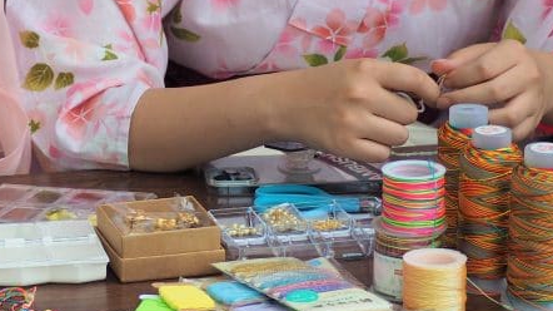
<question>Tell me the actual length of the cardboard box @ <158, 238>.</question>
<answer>0.11 m.</answer>
